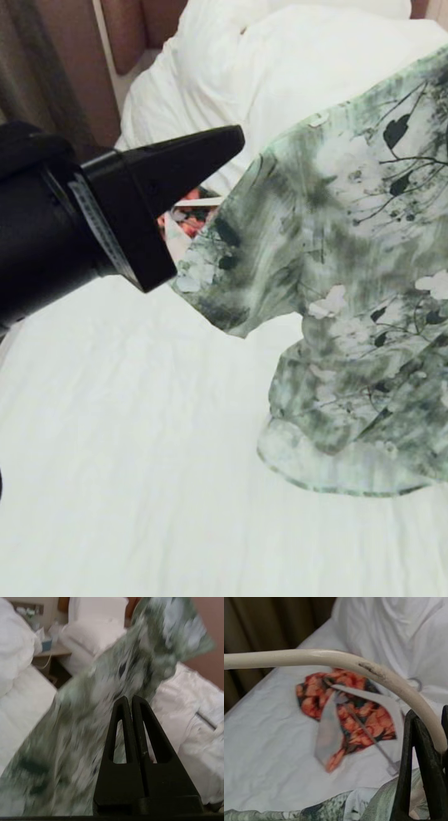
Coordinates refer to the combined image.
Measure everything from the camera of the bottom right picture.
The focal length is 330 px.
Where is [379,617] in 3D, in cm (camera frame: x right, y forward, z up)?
(14.2, 109.0, 29.6)

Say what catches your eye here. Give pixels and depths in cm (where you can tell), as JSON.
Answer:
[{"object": "hanger", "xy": [329, 661]}, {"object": "orange-and-black garment", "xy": [352, 704], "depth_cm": 112.8}]

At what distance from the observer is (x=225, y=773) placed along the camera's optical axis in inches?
41.64

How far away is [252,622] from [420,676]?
1.22 metres

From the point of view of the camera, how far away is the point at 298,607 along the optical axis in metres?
2.11

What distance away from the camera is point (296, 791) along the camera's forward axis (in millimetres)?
971

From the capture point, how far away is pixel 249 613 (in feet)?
6.29

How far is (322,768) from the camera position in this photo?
1006 mm

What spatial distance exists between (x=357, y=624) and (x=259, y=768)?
59.4cm

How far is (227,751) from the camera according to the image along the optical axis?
1108mm

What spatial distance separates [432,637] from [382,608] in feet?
0.66

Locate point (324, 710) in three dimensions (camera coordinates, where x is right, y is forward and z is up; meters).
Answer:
(-0.031, 1.120, -0.005)

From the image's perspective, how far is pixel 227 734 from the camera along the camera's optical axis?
1.16 m

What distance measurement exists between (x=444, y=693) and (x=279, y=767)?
0.53 metres

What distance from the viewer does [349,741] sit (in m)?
1.03
